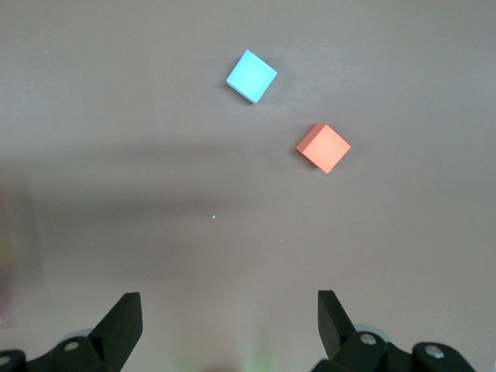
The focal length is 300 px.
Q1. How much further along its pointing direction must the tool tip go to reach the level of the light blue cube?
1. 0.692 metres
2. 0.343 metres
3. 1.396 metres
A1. 2

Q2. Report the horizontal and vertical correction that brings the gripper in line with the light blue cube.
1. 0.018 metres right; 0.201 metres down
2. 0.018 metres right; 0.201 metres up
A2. 2

